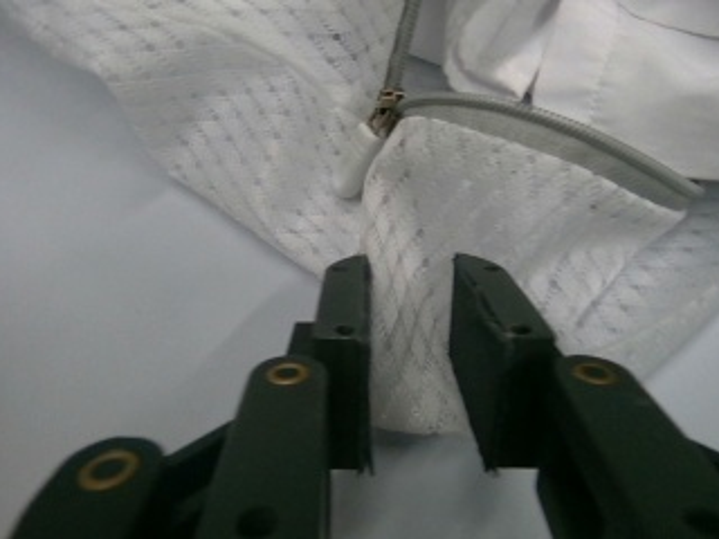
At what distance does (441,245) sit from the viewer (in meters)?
0.098

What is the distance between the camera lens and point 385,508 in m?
0.097

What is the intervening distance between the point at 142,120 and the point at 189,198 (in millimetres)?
22

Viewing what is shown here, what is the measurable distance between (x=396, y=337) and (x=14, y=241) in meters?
0.102

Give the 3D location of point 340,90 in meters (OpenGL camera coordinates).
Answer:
(-0.004, 0.042, -0.114)

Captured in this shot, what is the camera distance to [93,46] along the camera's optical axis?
0.119m

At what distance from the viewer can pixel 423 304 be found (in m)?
0.094

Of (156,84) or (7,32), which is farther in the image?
(7,32)

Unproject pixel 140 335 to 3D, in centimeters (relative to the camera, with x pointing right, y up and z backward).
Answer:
(-5.1, -1.5, -11.3)

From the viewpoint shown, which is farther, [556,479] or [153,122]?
[153,122]

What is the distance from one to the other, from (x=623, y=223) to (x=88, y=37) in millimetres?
133

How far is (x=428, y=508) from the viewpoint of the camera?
0.097m

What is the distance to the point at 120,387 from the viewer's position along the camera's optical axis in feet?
0.351

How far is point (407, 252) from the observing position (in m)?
0.097

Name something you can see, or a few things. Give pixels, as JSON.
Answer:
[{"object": "mesh", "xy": [255, 147]}]

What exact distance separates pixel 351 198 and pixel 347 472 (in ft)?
0.196

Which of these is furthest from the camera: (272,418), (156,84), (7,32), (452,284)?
(7,32)

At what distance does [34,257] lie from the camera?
12.2 cm
